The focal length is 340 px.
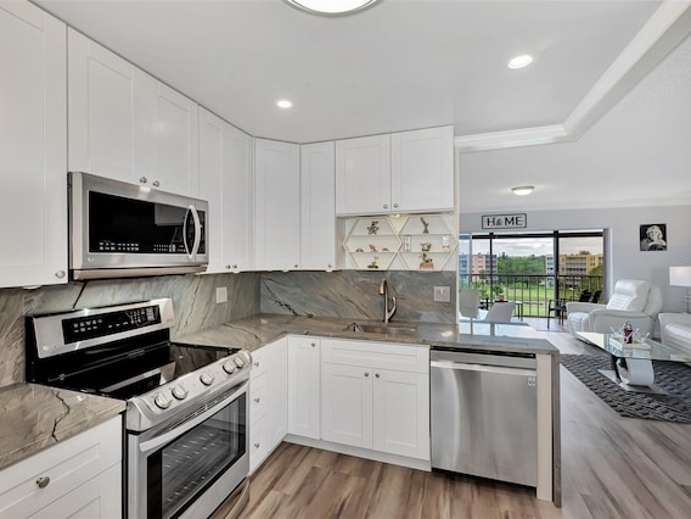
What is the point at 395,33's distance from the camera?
5.03 feet

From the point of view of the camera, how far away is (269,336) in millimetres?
2396

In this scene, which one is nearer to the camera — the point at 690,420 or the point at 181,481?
the point at 181,481

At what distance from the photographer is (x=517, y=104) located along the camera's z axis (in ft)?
7.47

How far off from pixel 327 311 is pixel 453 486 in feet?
5.28

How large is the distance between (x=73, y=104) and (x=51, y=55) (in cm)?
18

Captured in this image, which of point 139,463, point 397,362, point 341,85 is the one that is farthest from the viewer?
point 397,362

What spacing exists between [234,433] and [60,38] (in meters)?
2.03

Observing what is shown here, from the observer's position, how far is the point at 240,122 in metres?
2.47

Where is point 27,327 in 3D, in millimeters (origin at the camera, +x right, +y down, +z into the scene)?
(-1402, 298, 1460)

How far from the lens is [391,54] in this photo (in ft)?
5.52

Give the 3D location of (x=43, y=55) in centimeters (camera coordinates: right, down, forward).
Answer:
(-118, -80, 130)

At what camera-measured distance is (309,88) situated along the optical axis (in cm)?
201

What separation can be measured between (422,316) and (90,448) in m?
2.37

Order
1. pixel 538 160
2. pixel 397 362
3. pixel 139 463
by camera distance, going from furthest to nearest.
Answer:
pixel 538 160
pixel 397 362
pixel 139 463

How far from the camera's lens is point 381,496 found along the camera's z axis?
2102 millimetres

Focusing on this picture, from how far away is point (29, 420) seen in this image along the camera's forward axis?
3.59 ft

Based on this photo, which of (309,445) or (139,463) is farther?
(309,445)

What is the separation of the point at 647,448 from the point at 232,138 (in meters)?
3.88

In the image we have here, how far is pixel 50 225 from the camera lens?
132cm

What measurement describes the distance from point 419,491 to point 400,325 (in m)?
1.12

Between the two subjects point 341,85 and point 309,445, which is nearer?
point 341,85

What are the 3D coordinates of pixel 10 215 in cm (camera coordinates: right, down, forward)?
(-120, -16, 119)
